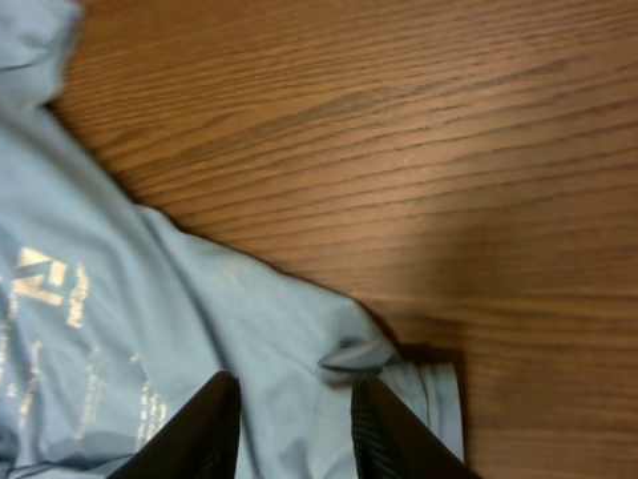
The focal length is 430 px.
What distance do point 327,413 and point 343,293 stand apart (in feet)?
0.26

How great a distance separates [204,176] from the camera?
0.29 meters

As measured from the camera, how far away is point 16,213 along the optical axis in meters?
0.33

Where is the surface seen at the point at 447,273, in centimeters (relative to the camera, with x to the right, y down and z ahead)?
(7.3, 1.9, 25.2)

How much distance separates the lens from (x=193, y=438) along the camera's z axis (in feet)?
0.21

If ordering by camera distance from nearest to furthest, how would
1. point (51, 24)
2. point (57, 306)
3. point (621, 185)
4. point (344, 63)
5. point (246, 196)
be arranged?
point (621, 185) → point (344, 63) → point (246, 196) → point (51, 24) → point (57, 306)

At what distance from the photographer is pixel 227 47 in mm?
271

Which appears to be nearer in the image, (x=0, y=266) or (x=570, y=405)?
(x=570, y=405)

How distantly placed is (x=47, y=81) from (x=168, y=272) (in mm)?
174

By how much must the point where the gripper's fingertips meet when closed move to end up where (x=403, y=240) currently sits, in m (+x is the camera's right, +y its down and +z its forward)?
(0.055, -0.034, 0.162)

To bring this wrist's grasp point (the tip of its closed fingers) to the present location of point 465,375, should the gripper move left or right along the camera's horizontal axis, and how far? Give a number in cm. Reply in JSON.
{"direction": "right", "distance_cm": 9.1}

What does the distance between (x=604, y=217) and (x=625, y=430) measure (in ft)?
0.37

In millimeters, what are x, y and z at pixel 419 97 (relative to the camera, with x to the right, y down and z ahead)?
(56, -79, 245)

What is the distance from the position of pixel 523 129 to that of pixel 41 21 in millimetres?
340

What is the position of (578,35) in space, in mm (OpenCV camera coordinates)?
(130, -102, 221)

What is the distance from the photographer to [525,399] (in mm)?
248

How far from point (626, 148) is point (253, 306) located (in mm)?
227

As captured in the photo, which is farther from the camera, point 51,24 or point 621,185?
point 51,24

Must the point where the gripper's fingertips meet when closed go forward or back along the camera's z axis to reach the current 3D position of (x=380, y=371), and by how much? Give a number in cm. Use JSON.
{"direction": "forward", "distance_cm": 17.1}

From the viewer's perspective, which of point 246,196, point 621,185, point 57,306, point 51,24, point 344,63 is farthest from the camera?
point 57,306

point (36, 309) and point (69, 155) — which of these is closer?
point (69, 155)

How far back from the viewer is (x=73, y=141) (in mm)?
312

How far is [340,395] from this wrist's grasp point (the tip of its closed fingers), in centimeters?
19.3

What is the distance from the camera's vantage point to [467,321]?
0.25 m

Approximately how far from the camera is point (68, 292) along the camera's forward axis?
1.083 ft

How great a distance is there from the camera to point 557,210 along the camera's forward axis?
0.764ft

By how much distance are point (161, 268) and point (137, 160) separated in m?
0.08
